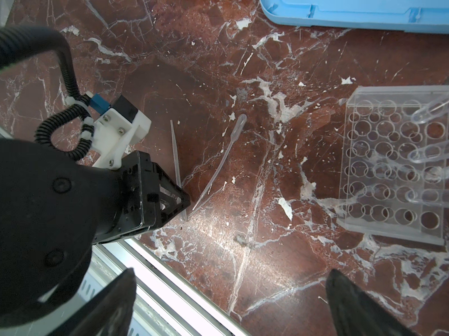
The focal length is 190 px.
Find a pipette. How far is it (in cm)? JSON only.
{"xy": [242, 119], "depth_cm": 25.4}
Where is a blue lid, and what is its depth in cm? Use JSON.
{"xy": [444, 16], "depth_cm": 19.7}
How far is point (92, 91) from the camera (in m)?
0.340
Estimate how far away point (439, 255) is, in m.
0.190
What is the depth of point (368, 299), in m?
0.071
